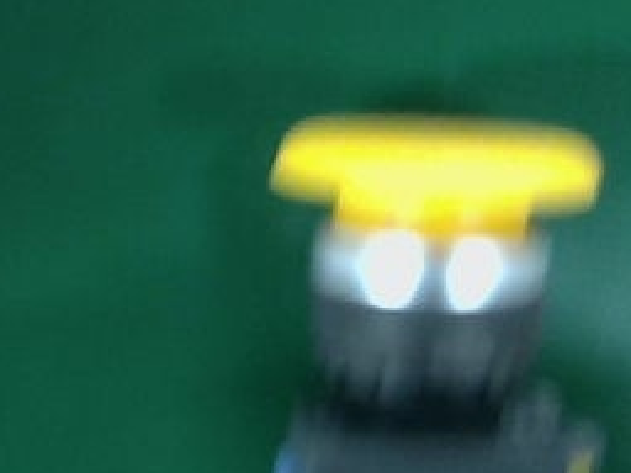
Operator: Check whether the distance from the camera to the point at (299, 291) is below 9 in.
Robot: Yes.
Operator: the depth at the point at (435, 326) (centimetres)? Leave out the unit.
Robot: 15.1
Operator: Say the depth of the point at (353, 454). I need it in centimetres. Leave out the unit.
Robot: 15.0
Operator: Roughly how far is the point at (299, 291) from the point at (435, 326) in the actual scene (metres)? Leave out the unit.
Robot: 0.019
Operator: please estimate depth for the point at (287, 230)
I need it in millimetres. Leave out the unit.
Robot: 155
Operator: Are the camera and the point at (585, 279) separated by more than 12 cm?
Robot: Yes.
